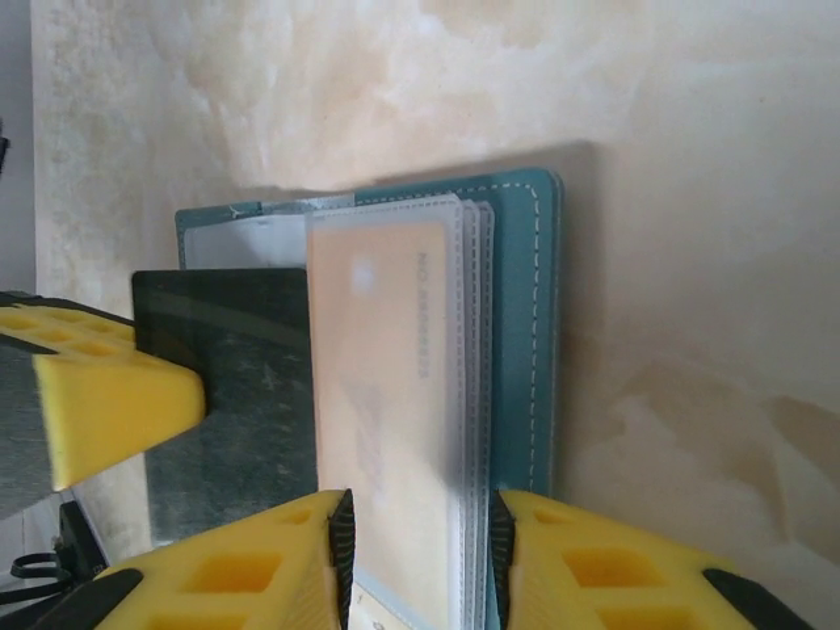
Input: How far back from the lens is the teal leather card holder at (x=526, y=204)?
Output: Roughly 8.9 centimeters.
